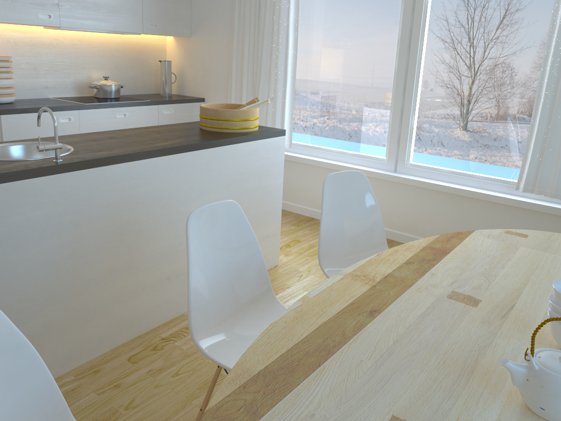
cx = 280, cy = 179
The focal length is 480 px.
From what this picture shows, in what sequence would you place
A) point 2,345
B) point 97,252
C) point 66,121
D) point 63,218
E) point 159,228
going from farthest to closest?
1. point 66,121
2. point 159,228
3. point 97,252
4. point 63,218
5. point 2,345

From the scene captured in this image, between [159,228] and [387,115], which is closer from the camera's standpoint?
[159,228]

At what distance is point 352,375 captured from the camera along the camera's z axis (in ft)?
3.60

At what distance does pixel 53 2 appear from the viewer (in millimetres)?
3784

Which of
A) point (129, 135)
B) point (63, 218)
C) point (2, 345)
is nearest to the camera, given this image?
point (2, 345)

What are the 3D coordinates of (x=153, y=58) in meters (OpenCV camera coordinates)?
(-1.34, -1.27, 5.11)

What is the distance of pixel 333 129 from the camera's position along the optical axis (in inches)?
167

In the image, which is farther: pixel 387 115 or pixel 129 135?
pixel 387 115

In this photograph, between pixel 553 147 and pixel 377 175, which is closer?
pixel 553 147

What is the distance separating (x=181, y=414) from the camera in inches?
77.0

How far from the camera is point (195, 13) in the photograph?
16.0 feet

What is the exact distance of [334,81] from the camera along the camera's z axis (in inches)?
164

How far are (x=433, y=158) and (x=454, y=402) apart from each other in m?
2.91

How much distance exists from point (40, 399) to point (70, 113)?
314cm

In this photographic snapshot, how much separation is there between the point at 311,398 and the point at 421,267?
81cm

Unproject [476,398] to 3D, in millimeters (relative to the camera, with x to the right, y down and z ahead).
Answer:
(422, 470, 1041)

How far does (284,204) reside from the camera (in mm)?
4584

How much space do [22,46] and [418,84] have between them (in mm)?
3237

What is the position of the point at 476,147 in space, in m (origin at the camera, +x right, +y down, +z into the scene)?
(1.43, -0.23, 3.54)

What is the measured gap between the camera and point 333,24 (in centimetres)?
406

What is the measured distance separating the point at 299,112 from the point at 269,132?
146 cm

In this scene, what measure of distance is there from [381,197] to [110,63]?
9.45 feet

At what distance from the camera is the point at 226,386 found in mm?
1040
